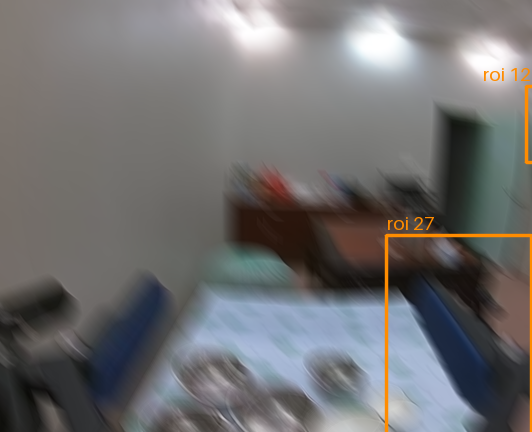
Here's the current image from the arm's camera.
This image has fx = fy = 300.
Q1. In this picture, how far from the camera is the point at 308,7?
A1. 9.3 ft

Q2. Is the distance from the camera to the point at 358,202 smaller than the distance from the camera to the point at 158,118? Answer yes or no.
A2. no

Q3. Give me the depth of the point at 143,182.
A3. 3.8 ft

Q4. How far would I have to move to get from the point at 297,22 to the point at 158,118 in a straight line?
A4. 9.4 ft

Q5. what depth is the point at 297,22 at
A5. 10.4 ft

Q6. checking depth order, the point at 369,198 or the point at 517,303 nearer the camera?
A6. the point at 517,303

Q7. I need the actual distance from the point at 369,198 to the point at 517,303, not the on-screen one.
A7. 6.9 ft

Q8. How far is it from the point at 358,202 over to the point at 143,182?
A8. 8.5 ft

